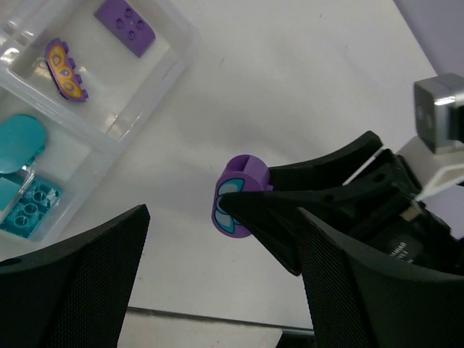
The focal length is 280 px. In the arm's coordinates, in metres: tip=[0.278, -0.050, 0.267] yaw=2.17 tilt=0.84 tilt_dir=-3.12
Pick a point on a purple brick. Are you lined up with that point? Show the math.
Purple brick: at (117, 14)
Spot straight below the gripper: (125, 152)
Gap right in the picture ≈ -0.005 m
Gap up in the picture ≈ 0.156 m
Picture right, in the arm's axes = (cos(yaw), sin(yaw)) = (cos(2.17), sin(2.17)) = (-0.564, 0.826)
Picture up, in the arm's axes = (-sin(yaw), cos(yaw)) = (-0.826, -0.564)
Move = gap right · picture right + gap up · picture up = -0.005 · (-0.564, 0.826) + 0.156 · (-0.826, -0.564) = (-0.126, -0.092) m
Goal = tip + move = (0.278, -0.050) + (-0.126, -0.092) = (0.152, -0.142) m
Distance to move = √((-0.126)² + (-0.092)²) = 0.156 m
Lined up (within 0.02 m)? 0.156 ≥ 0.02, so no
